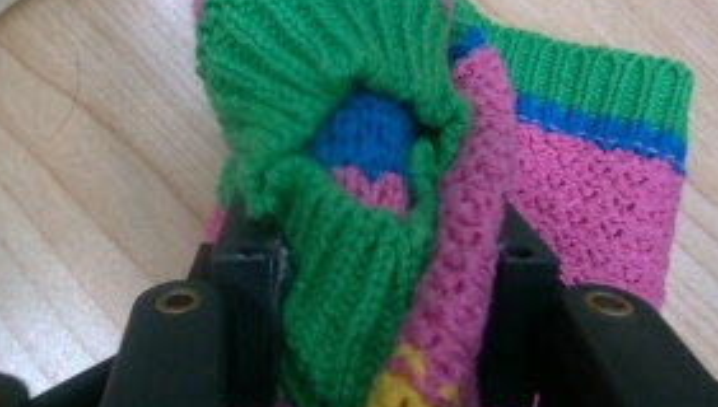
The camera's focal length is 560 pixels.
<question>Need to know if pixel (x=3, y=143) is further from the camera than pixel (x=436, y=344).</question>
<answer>Yes</answer>
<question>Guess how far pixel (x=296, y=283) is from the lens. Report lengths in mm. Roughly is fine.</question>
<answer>Relative to the camera, pixel (x=296, y=283) sits at a depth of 79 millimeters.</answer>
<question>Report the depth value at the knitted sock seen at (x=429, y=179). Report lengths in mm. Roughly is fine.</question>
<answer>From where the picture was taken, the knitted sock seen at (x=429, y=179) is about 85 millimeters away.</answer>
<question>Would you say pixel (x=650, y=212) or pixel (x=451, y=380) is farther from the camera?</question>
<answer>Of the two, pixel (x=650, y=212) and pixel (x=451, y=380), the farther is pixel (x=650, y=212).</answer>
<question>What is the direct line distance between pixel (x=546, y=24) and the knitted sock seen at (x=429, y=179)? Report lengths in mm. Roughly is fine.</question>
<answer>The Euclidean distance from pixel (x=546, y=24) to the knitted sock seen at (x=429, y=179) measures 76 millimeters.</answer>
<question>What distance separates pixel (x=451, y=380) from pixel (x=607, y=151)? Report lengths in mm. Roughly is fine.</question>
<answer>The distance of pixel (x=451, y=380) from pixel (x=607, y=151) is about 56 millimeters.</answer>
